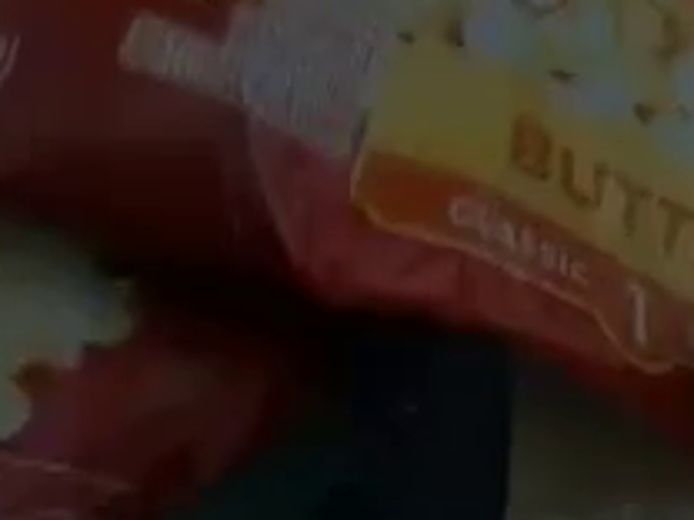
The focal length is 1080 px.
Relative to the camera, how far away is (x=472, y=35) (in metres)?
0.102

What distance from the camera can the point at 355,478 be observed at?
0.224 feet

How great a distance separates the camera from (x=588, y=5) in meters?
0.106

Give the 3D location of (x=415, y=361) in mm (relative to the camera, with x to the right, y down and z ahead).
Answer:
(6, 8, 86)

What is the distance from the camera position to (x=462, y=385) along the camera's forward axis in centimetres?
8.2

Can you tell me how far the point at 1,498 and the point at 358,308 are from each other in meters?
0.031

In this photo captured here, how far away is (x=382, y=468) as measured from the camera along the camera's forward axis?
2.74 inches

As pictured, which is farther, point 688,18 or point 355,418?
point 688,18

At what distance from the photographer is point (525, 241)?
0.099 m

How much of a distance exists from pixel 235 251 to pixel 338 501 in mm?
32

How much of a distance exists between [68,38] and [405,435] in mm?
45

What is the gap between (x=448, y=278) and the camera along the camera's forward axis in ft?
0.312

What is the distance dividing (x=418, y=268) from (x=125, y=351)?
25 millimetres

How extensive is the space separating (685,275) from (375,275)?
0.033m

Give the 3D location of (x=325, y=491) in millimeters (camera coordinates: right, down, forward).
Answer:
(-1, 14, 67)

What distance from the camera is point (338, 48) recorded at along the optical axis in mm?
97

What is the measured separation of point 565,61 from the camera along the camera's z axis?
105 mm

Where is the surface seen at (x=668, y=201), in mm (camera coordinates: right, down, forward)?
(32, -6, 105)
